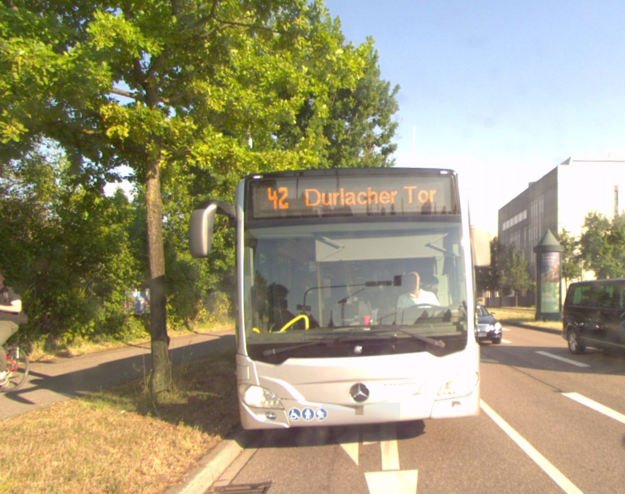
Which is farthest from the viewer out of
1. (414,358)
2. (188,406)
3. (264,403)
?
(188,406)

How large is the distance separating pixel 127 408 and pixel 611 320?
30.3 ft

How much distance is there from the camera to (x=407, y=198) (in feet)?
15.5

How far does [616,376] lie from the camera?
8088mm

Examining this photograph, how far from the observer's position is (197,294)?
23.0m

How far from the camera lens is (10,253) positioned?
1281 centimetres

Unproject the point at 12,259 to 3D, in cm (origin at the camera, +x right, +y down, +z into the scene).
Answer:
(-645, 38, 1216)

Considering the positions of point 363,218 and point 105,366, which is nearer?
point 363,218

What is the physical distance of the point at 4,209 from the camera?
40.5 feet

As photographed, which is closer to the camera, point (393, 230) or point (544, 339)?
point (393, 230)

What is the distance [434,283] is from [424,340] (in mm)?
1635

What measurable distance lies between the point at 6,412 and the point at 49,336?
28.6 ft

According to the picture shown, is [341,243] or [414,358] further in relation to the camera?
[341,243]

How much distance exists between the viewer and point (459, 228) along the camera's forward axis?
454 cm

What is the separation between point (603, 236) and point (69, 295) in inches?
1750

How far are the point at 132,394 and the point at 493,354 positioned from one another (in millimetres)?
9284

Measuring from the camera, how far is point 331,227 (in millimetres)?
4836

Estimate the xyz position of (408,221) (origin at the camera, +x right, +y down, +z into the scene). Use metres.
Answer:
(1.01, -0.26, 4.73)

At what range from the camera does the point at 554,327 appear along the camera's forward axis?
19.2m

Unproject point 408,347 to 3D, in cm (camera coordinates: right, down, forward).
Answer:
(97, 98, 445)

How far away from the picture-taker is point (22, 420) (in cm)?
689

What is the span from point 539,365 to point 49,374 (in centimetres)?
1066

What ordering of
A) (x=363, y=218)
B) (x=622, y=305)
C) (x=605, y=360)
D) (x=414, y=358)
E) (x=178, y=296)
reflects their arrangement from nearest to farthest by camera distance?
(x=414, y=358), (x=363, y=218), (x=622, y=305), (x=605, y=360), (x=178, y=296)
